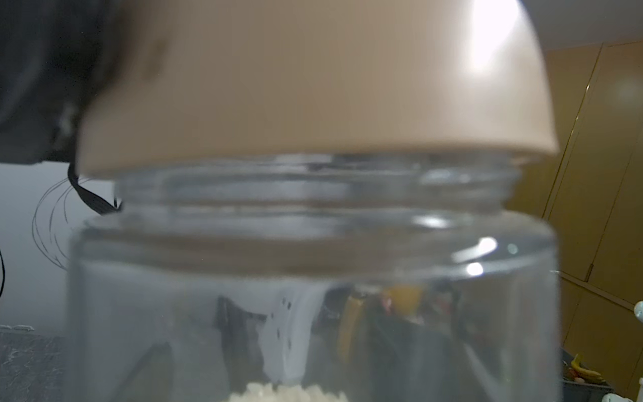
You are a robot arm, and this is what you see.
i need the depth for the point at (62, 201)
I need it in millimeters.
Around 588mm

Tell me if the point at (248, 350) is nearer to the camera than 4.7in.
Yep

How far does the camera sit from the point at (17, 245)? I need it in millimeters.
Around 582mm

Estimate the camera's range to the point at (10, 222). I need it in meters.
Around 0.569m

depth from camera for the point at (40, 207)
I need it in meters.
Around 0.578m

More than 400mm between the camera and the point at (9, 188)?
Yep

